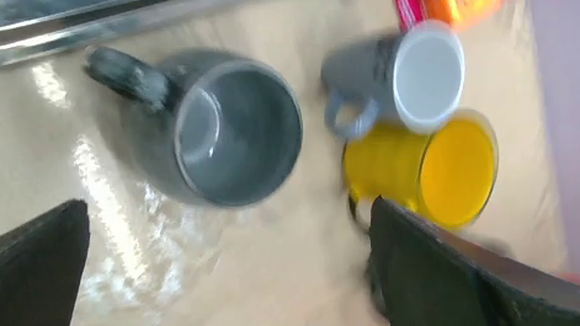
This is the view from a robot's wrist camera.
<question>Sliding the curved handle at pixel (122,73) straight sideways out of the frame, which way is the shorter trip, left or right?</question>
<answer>left</answer>
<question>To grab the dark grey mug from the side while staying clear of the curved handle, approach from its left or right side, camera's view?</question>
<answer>right</answer>
